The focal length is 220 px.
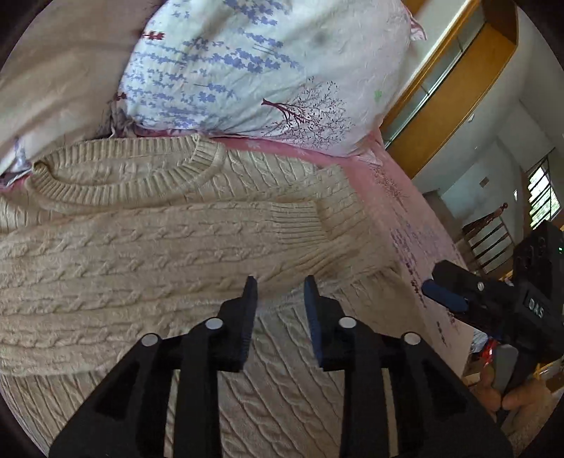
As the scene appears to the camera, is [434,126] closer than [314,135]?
No

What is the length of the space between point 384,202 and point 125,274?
0.36 metres

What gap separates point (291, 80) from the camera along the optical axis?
0.618 feet

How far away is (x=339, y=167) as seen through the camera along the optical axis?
0.27 meters

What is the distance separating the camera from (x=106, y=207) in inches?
5.26

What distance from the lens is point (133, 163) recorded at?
0.535 feet

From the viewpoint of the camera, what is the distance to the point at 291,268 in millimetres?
175

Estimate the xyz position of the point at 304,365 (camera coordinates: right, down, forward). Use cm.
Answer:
(1.7, 9.8, 13.4)

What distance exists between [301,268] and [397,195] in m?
0.31

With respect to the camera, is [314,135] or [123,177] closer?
[123,177]

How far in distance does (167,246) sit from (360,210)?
20.8 cm

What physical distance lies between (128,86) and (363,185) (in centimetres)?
35.0

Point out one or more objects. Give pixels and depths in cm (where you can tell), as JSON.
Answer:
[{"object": "cream cable-knit sweater", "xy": [169, 246]}, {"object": "floral pillow", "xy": [246, 71], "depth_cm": 16.5}]

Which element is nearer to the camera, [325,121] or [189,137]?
[189,137]

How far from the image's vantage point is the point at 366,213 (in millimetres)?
244

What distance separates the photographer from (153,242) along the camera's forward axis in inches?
5.57

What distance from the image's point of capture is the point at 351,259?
0.656ft

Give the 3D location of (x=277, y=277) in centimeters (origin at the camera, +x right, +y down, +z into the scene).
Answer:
(-0.3, 3.7, 16.8)
